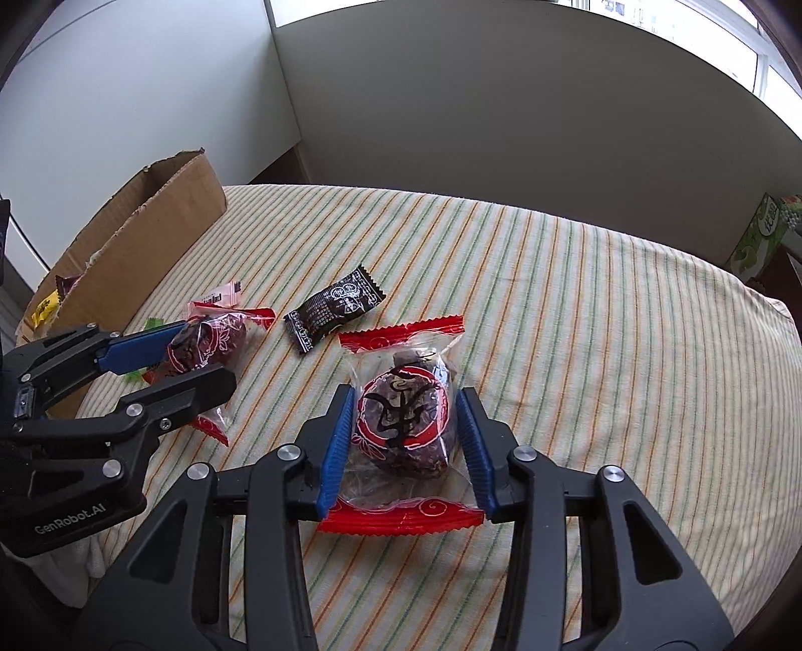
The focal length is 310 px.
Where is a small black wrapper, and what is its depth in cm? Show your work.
Pixel: (355, 295)
Opposite edges: (292, 335), (373, 281)
Size in pixels = sqrt((373 - 292)**2 + (335 - 281)**2) = 97 px
Physical size ~ 5.0 cm
Depth = focal length * physical size / size in pixels = 310 * 5.0 / 97 = 16.0 cm
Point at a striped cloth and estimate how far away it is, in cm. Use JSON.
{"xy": [611, 346], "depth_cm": 12.4}
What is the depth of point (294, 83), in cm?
51.4
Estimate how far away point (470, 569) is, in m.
0.082
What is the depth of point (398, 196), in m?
0.205
